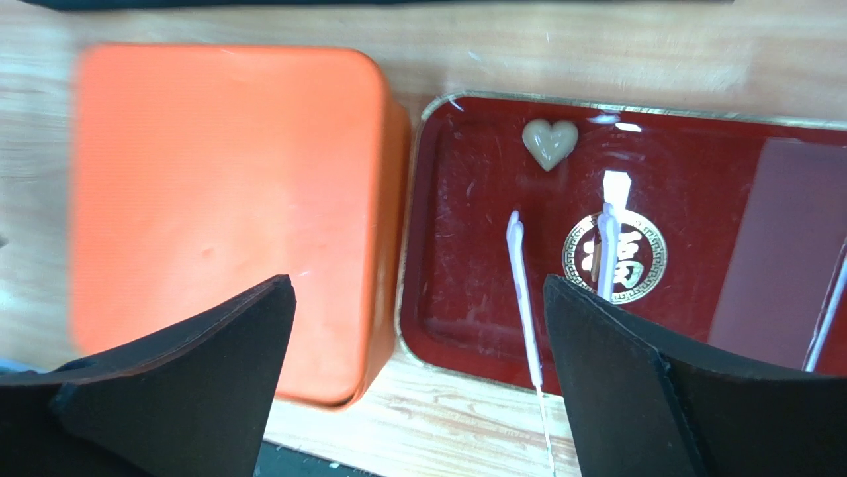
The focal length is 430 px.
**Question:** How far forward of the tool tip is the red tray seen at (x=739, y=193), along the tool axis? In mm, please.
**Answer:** 78 mm.

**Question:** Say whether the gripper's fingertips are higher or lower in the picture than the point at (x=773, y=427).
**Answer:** Higher.

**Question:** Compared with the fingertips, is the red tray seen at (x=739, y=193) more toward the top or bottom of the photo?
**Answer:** Top.

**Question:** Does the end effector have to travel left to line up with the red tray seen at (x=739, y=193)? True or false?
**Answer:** False.

